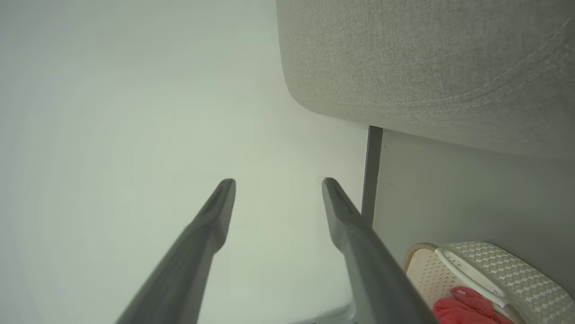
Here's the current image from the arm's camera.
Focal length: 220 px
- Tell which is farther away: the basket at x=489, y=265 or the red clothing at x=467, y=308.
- The red clothing
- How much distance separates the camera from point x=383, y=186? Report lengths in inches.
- 28.9 in
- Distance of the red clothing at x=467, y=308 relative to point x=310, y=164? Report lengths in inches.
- 19.8 in
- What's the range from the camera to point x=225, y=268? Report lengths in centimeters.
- 76.5 cm
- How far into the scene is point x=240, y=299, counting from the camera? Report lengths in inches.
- 32.8 in
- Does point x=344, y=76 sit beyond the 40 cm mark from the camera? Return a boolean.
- False
